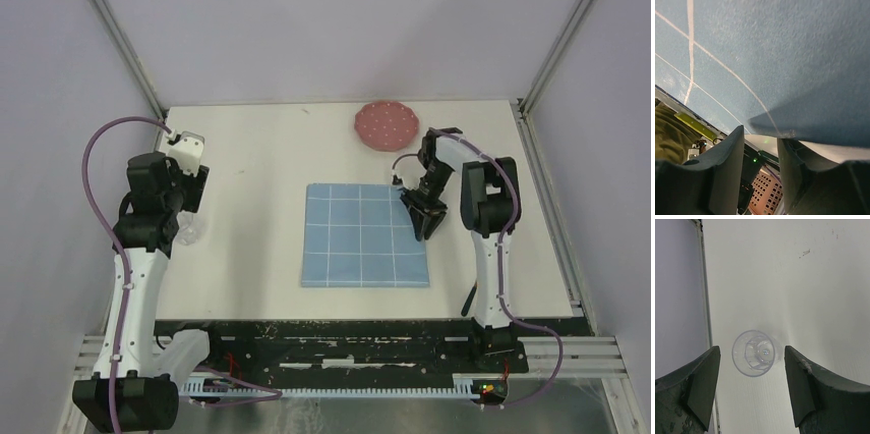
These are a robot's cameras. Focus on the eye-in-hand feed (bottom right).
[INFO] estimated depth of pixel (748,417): 0.393 metres
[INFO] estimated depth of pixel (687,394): 0.074 metres
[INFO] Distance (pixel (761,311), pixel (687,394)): 0.346 metres
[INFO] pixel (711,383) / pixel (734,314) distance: 0.328 metres
